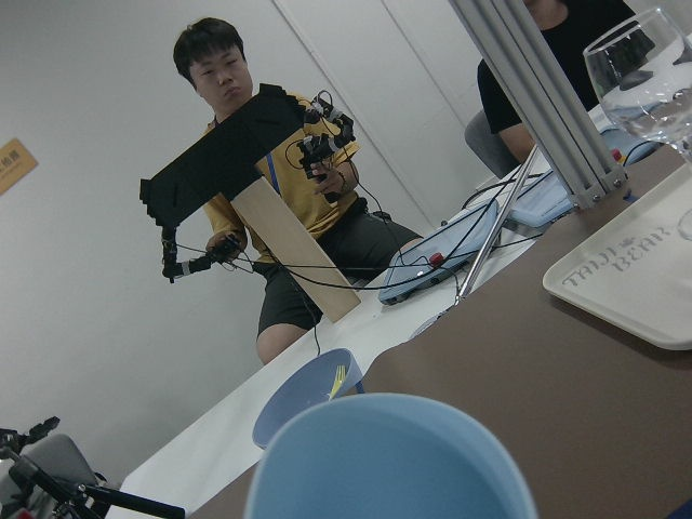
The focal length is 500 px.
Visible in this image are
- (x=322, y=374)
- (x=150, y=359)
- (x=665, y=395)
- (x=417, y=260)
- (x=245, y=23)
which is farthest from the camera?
(x=150, y=359)

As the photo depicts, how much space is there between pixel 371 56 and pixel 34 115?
5.162 ft

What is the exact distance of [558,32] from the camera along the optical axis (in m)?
1.47

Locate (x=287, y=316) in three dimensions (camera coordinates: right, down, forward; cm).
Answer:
(-17.3, 15.7, 146.5)

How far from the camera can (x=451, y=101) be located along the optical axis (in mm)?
2522

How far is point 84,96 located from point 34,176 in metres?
0.44

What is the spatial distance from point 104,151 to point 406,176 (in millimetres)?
1446

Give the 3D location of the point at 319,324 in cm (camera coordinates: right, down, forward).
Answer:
(-7.2, 16.6, 133.5)

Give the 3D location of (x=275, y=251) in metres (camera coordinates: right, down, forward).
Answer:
(-0.173, -0.027, 1.220)

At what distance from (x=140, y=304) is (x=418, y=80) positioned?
176.3 centimetres

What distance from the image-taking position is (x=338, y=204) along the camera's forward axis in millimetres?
1689

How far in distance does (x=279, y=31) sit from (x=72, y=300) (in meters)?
1.61

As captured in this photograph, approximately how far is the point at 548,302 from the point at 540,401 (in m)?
0.14

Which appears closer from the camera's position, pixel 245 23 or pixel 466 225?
pixel 466 225

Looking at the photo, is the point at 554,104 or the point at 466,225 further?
the point at 466,225

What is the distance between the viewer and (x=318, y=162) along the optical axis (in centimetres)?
134.5

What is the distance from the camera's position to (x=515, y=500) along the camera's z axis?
188 millimetres

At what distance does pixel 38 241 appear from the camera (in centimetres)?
235.6

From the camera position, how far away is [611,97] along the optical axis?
16.65 inches

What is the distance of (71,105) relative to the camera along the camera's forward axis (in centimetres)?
227.5

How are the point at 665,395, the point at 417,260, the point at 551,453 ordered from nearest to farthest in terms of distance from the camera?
the point at 665,395 < the point at 551,453 < the point at 417,260

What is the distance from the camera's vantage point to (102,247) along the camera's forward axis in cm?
240.1

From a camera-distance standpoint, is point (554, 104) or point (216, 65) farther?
point (216, 65)
